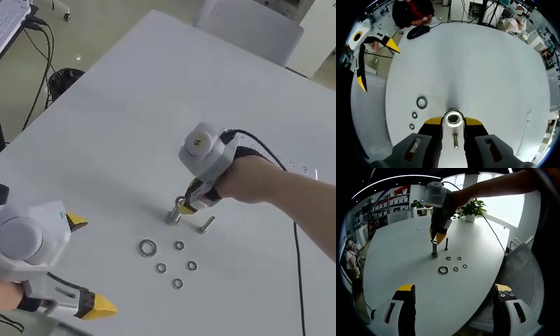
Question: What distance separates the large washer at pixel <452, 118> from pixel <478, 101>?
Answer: around 0.098m

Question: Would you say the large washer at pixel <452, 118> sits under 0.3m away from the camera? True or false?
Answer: true

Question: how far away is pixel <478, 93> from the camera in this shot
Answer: around 0.197m

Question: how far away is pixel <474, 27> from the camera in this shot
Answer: around 0.258m

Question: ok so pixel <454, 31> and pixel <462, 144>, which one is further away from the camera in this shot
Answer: pixel <454, 31>

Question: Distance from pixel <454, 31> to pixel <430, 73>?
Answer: around 0.208m

